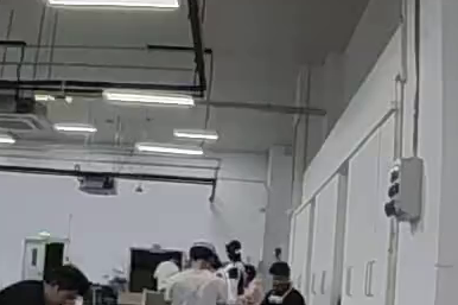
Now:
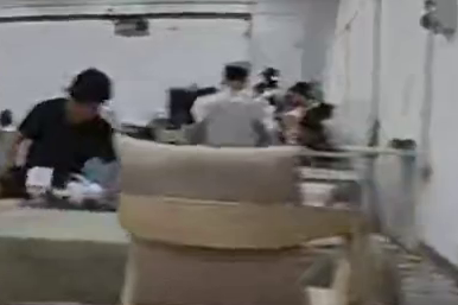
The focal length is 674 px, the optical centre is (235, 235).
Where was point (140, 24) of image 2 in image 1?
[106, 182]
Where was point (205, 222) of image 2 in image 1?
out of view
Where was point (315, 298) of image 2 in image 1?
out of view
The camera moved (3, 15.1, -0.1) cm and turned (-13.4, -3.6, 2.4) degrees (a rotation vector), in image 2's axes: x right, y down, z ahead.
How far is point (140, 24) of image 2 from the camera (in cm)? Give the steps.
In image 1: (106, 182)
Lens distortion: too large to triangulate
Depth ≈ 788.9 cm
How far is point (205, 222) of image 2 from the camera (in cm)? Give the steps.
In image 1: out of view, so can't triangulate
Depth ≈ 132.4 cm
